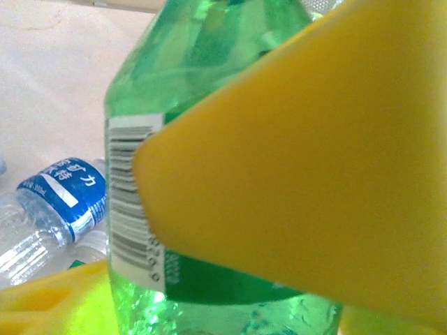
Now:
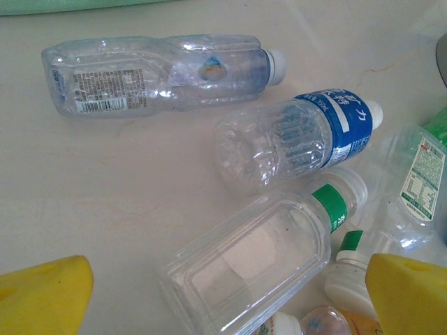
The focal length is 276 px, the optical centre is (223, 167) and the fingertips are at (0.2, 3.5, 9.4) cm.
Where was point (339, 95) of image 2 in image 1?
[61, 170]
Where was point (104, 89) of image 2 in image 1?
out of view
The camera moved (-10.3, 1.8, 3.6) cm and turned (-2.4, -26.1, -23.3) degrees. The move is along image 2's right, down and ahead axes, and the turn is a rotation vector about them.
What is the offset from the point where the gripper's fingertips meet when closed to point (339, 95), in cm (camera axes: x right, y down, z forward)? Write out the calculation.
Same point in image 1: (61, 170)
Lens distortion: small
With the camera's turn undone = (61, 170) rotated by (2.4, 26.1, 23.3) degrees = (211, 126)
Disparity in x = 211 - 339 = -128 px
Pixels from centre = 211 - 223 = -12 px
Depth = (focal length * move right - pixels from centre * move ahead) / disparity = (276 * (-10.3) - (-12) * 3.6) / (-128) = (-2842.8 - (-43.2)) / (-128) = -2799.6 / (-128) = 21.9 cm
Right of the camera = (x - centre x) * depth / focal length = (339 - 223) * 21.9 / 276 = 9.2 cm
Down from the camera = (y - centre y) * depth / focal length = (95 - 167) * 21.9 / 276 = -5.7 cm
Offset = (right, down, depth) - fingertips = (9.2, -5.7, 21.9) - (0.2, 3.5, 9.4) = (9.0, -9.2, 12.5) cm
Is that point where the fingertips would close? no
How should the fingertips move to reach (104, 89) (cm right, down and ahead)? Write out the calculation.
Same point in image 1: out of view, so can't triangulate
Depth by eye ≈ 16.8 cm
Right of the camera ≈ -7.4 cm
Down from the camera ≈ -4.8 cm
Offset = (right, down, depth) - fingertips = (-7.4, -4.8, 16.8) - (0.2, 3.5, 9.4) = (-7.6, -8.3, 7.4) cm
Is that point where the fingertips would close? no
